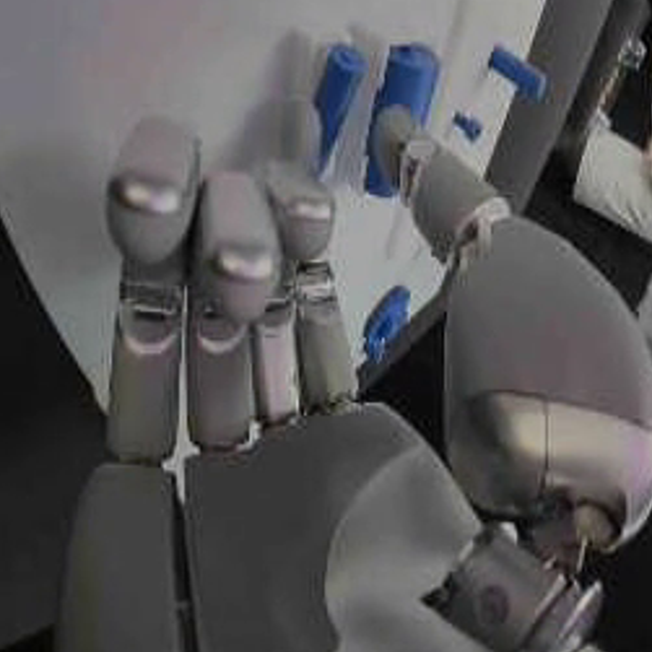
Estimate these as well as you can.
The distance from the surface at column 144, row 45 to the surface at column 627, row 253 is 2134 millimeters.
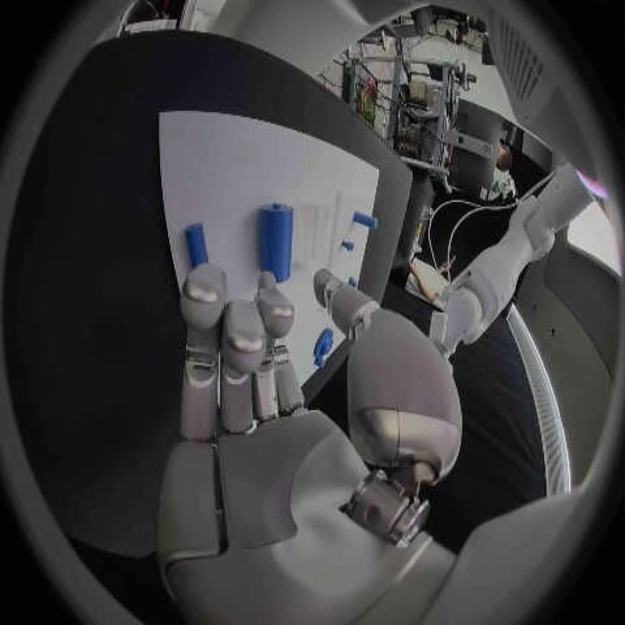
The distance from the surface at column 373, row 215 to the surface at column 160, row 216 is 392 millimeters.
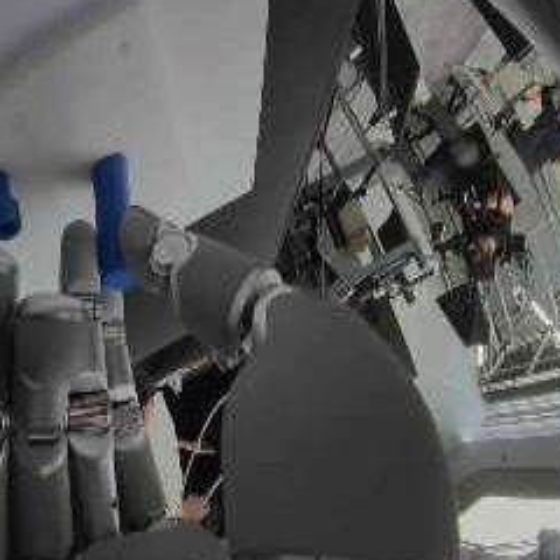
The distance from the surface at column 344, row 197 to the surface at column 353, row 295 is 342 millimeters.
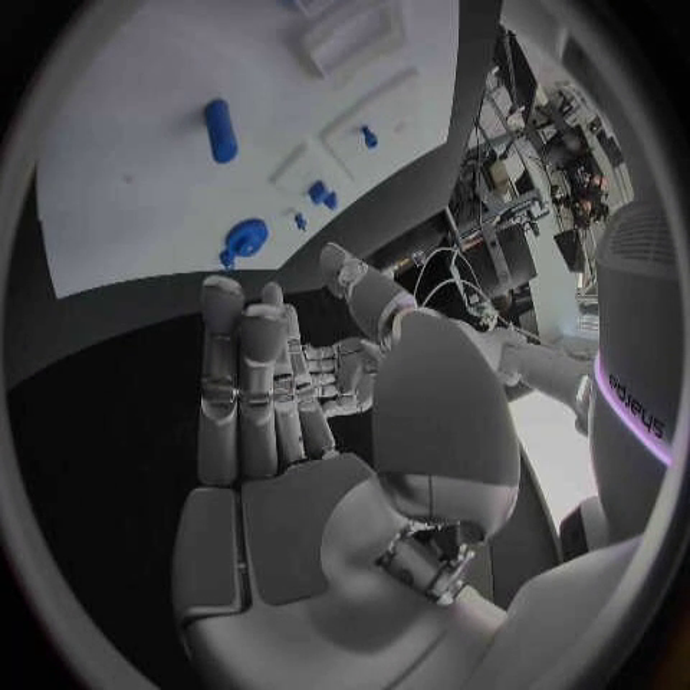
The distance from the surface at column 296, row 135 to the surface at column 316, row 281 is 584 millimeters.
